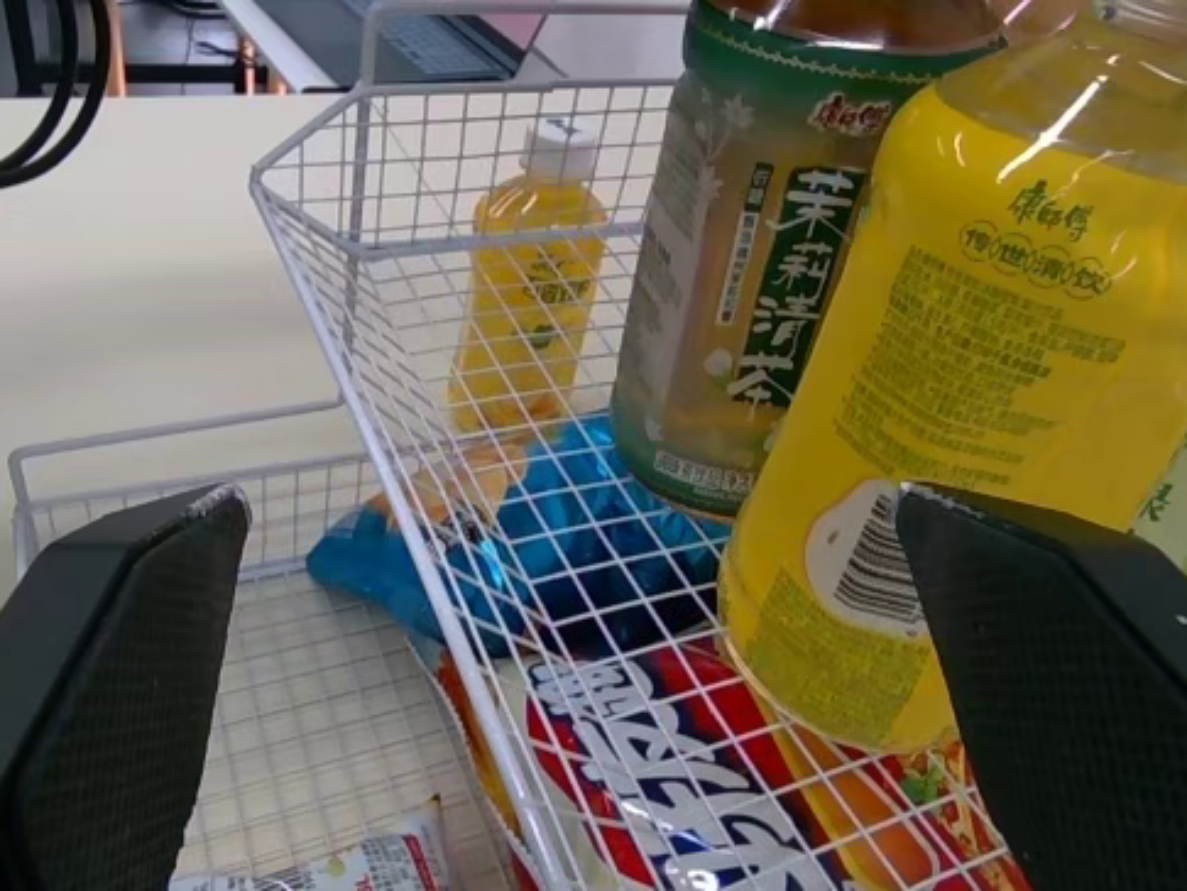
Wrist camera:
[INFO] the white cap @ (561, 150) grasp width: 2.8 cm
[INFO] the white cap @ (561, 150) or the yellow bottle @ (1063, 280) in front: the yellow bottle
